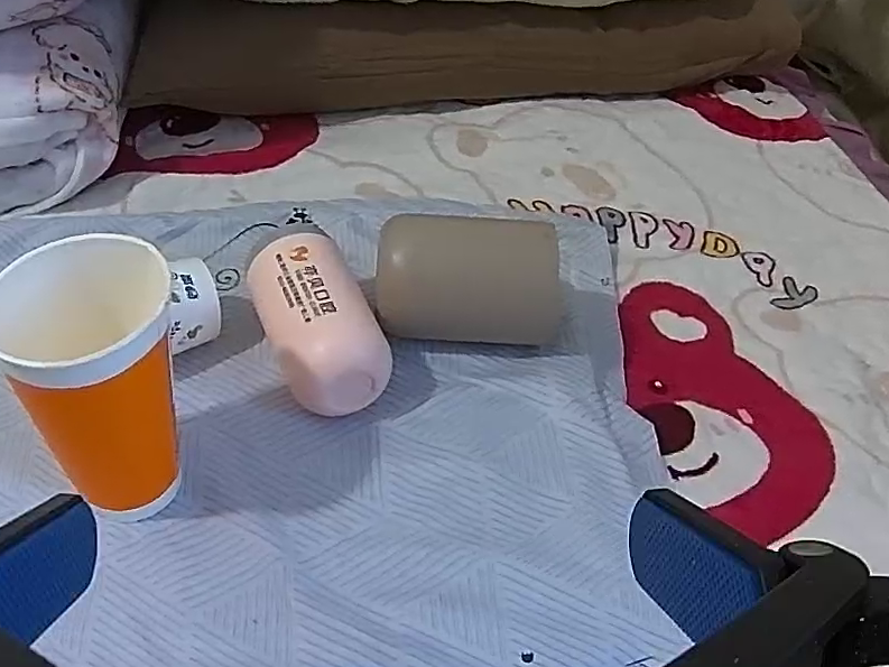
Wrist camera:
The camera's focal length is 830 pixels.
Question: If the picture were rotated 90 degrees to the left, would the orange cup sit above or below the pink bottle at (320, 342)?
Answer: below

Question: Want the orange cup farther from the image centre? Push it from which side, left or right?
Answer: right

